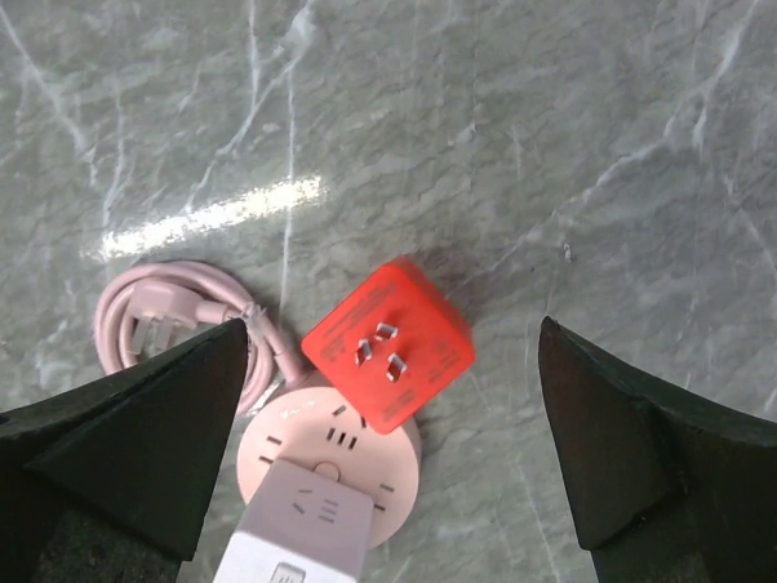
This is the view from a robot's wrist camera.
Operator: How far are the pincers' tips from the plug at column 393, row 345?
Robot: Roughly 8.0 cm.
